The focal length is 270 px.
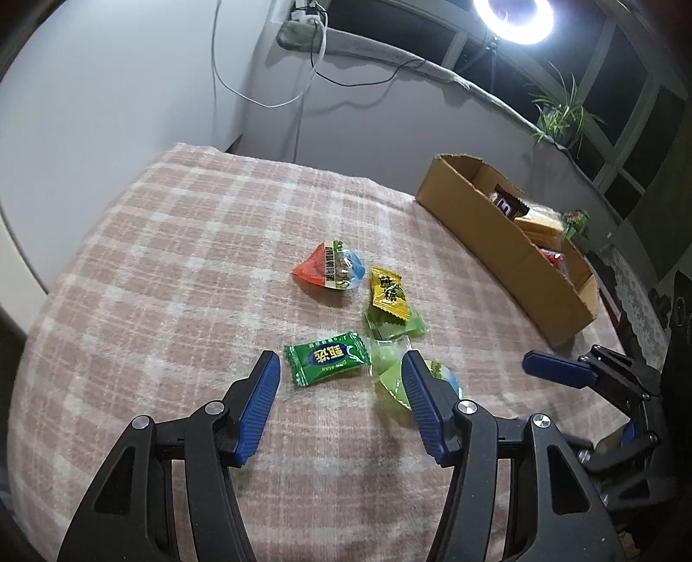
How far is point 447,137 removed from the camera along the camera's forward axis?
59.7 cm

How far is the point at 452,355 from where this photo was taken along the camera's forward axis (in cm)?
17.9

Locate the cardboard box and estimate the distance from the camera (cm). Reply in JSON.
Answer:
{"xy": [510, 255], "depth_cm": 23.3}

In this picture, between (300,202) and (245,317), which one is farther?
(300,202)

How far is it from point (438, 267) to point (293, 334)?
0.153m

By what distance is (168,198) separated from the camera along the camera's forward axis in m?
0.190

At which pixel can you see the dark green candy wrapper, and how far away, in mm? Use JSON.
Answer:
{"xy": [328, 359], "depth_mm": 144}

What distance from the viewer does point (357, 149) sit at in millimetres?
642

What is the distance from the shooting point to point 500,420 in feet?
0.231

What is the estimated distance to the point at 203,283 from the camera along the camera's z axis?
156mm

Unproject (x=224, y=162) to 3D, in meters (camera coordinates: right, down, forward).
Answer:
(-0.125, -0.135, 0.243)

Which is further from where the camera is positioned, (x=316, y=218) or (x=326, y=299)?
(x=316, y=218)

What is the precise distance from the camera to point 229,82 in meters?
0.363

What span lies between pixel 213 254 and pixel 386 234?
152mm

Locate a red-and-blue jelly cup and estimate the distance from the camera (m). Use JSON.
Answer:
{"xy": [330, 266], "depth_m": 0.177}

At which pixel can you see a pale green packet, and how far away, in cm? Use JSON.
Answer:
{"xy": [396, 328], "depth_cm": 17.5}

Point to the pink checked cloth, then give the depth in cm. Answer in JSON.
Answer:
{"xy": [181, 268], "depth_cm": 15.7}

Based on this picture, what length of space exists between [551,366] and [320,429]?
0.154 meters

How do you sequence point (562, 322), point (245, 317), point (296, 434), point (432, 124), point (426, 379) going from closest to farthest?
point (426, 379) → point (296, 434) → point (245, 317) → point (562, 322) → point (432, 124)

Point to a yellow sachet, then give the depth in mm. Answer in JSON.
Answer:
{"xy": [389, 294], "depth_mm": 185}

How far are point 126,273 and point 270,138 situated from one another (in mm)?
611

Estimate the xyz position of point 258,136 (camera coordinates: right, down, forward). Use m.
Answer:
(-0.221, -0.403, 0.604)

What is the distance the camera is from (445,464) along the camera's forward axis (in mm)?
63
